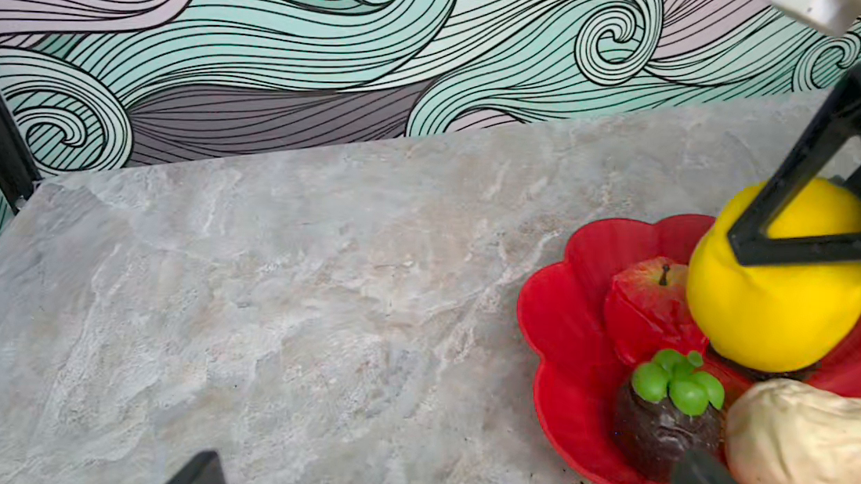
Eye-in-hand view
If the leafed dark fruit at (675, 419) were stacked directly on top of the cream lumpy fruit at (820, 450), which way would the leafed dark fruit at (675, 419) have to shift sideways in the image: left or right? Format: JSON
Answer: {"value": "right"}
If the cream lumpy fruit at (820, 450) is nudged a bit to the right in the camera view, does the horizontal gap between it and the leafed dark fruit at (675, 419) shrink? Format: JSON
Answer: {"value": "no"}
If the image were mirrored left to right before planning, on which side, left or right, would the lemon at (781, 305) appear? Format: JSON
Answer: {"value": "left"}
